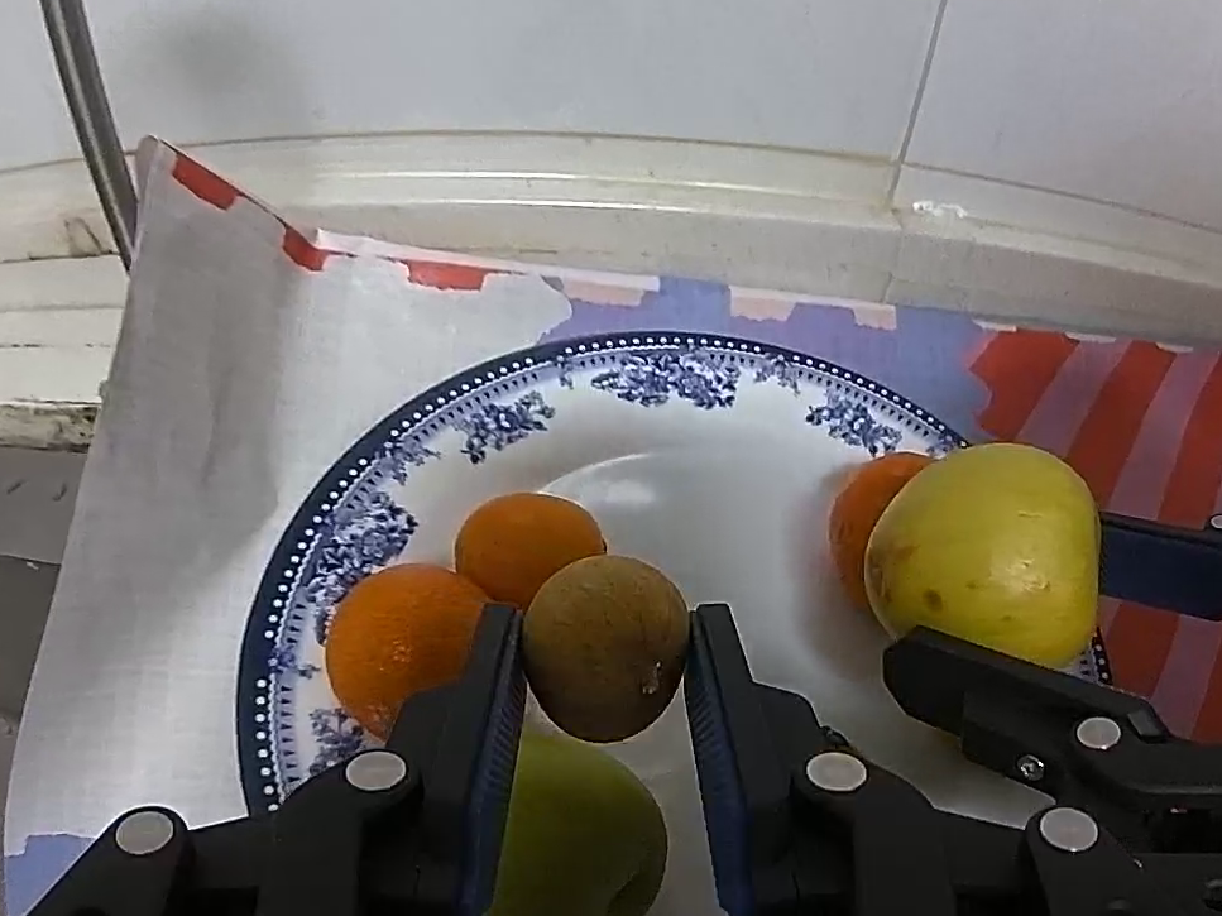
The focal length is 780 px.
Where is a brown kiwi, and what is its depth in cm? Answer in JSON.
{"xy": [609, 623], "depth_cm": 10.5}
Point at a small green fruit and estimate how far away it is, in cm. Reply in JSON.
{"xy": [588, 840], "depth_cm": 11.6}
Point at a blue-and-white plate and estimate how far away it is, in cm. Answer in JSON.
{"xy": [708, 452], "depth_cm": 22.5}
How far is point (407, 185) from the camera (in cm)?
24.7
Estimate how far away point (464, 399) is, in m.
0.23
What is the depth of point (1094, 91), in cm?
21.8
